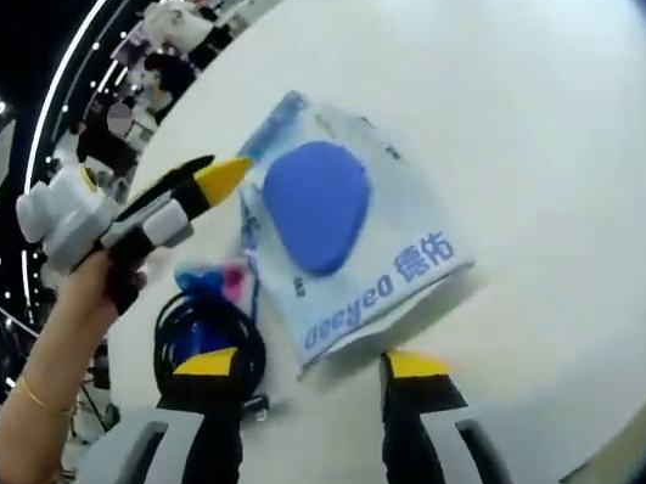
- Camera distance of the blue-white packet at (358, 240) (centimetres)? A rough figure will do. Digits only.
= 14
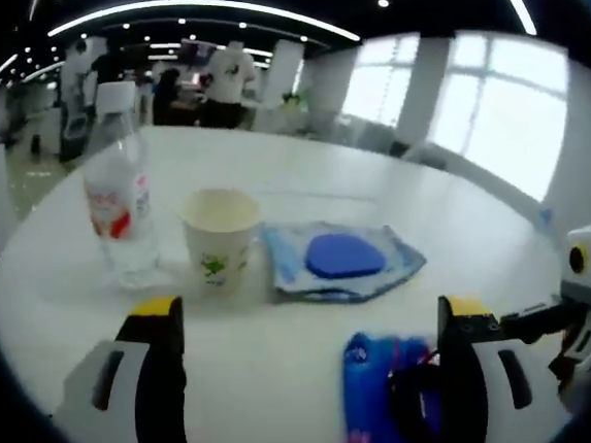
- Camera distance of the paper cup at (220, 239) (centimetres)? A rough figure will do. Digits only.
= 15
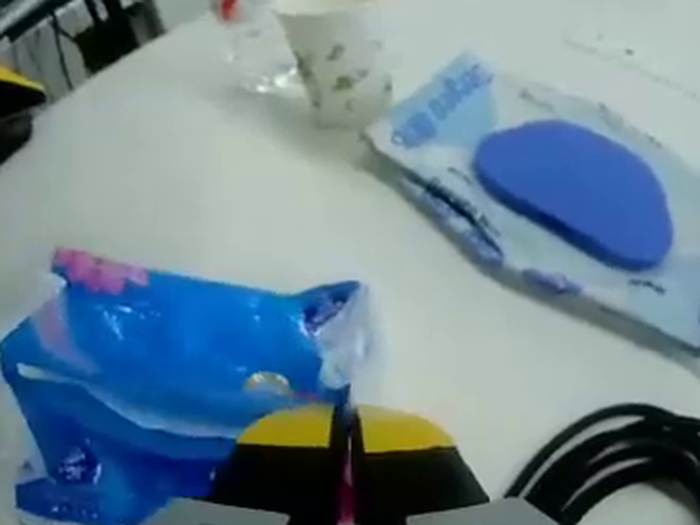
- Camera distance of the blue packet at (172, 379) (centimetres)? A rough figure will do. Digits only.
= 12
